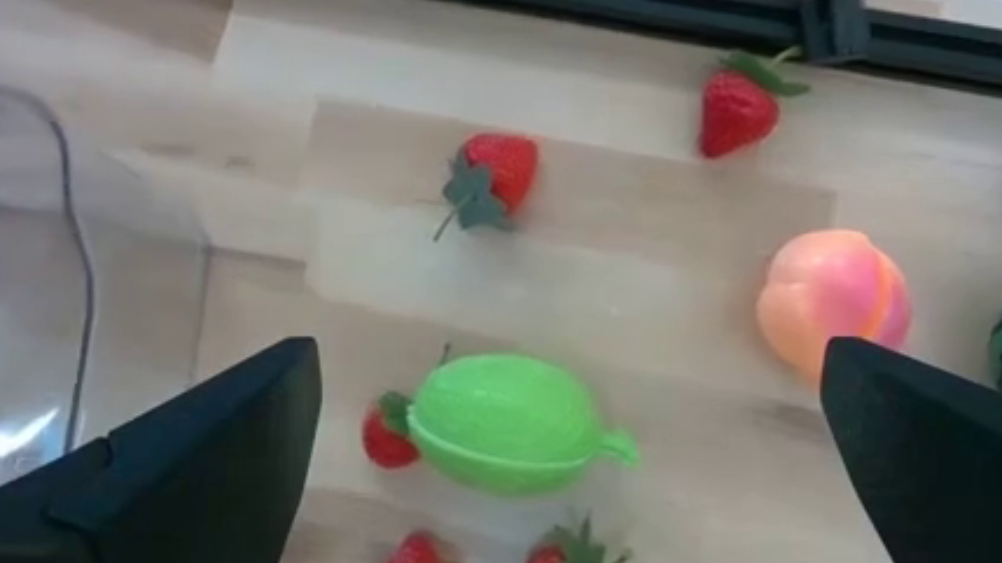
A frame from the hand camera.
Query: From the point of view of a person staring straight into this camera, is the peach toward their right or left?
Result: left
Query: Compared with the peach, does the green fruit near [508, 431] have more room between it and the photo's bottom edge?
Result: no
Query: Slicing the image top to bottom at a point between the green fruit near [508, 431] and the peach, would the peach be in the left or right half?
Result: right
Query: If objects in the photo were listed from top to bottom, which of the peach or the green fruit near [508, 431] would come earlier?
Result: the peach
